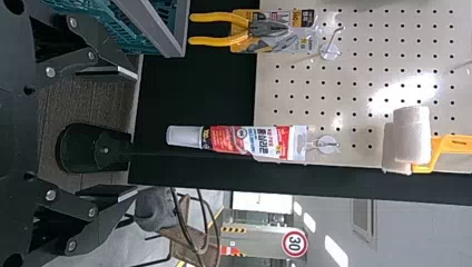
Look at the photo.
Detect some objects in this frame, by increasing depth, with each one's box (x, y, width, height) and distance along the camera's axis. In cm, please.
- white paint roller: [382, 106, 50, 69]; 33.6 cm
- silicone sealant tube: [166, 126, 142, 35]; 36.1 cm
- yellow handled pliers: [188, 12, 101, 35]; 38.2 cm
- white pegboard: [255, 0, 217, 172]; 45.3 cm
- brown chair: [117, 194, 103, 73]; 197.6 cm
- round speed limit sign: [282, 231, 26, 27]; 454.2 cm

